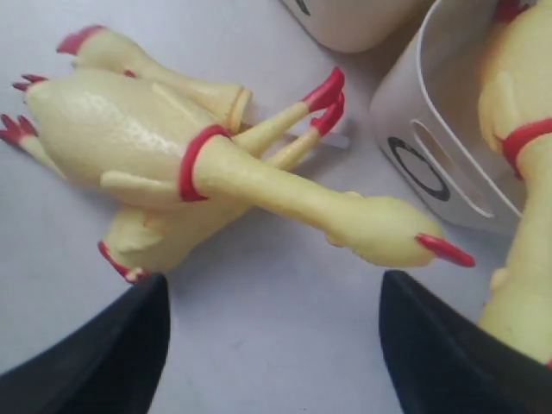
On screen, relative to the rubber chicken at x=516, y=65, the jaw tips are lower.
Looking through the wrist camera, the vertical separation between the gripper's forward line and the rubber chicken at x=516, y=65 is 5 centimeters up.
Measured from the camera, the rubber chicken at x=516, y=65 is 27 centimeters away.
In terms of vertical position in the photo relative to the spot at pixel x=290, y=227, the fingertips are further down.
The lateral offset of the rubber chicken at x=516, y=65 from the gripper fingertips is 15 centimeters to the right.
